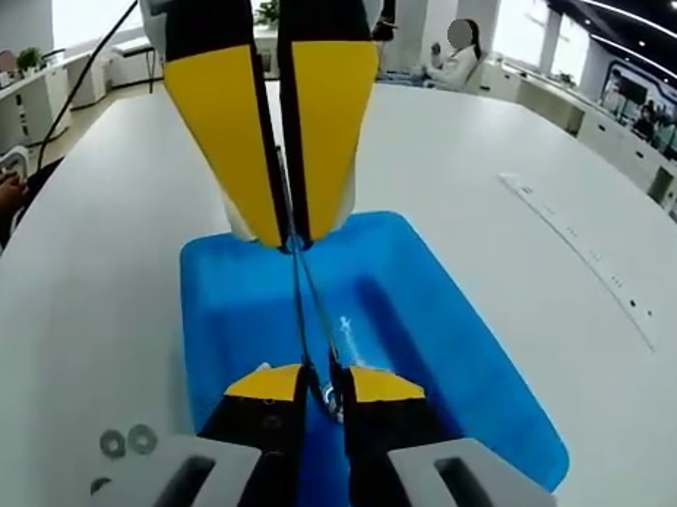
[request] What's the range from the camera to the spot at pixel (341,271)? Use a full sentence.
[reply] The range from the camera to the spot at pixel (341,271) is 18.9 cm.
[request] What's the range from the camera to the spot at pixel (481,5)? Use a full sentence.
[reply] The range from the camera to the spot at pixel (481,5) is 267.9 cm.
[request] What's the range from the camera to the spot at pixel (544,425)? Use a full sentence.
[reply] The range from the camera to the spot at pixel (544,425) is 8.8 cm.
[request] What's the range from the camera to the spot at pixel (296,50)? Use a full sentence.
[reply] The range from the camera to the spot at pixel (296,50) is 5.9 cm.
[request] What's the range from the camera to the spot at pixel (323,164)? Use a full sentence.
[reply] The range from the camera to the spot at pixel (323,164) is 6.5 cm.
